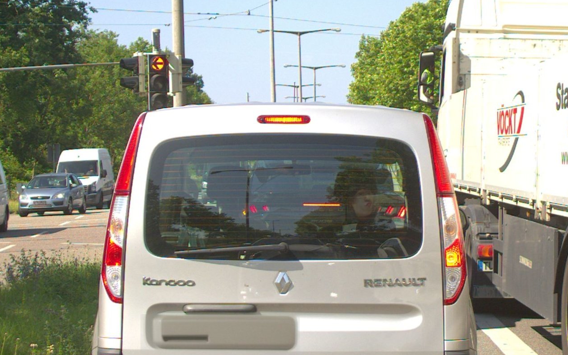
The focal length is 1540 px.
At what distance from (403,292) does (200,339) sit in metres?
0.94

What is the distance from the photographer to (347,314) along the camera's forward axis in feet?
21.9

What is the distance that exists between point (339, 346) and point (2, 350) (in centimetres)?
379

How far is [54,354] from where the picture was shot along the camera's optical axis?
10077 millimetres

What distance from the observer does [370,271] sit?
6665 mm

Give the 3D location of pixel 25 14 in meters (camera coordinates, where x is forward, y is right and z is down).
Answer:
(74.22, -12.43, -7.80)

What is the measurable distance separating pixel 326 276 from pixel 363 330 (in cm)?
28

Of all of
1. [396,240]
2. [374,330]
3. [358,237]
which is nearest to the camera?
[374,330]

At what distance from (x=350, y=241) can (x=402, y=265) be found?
5.49 ft

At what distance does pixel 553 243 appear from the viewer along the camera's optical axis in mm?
11346

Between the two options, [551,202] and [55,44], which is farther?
[55,44]

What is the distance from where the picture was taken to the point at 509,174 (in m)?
13.7

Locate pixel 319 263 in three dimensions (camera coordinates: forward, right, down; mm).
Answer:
(6625, 151, 368)

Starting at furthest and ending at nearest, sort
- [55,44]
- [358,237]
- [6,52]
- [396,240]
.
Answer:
[55,44] > [6,52] > [358,237] > [396,240]

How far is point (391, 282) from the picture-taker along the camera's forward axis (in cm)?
668

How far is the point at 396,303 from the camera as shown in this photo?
6.68 meters

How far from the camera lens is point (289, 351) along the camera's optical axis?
6.83 meters

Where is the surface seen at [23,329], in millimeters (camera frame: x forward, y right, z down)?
(11404, -1928, 1118)

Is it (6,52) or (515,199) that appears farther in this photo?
(6,52)

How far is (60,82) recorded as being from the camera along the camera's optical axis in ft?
239

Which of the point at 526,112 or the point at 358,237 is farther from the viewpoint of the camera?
the point at 526,112

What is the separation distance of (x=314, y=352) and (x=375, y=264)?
1.52ft

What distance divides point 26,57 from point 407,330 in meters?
64.6
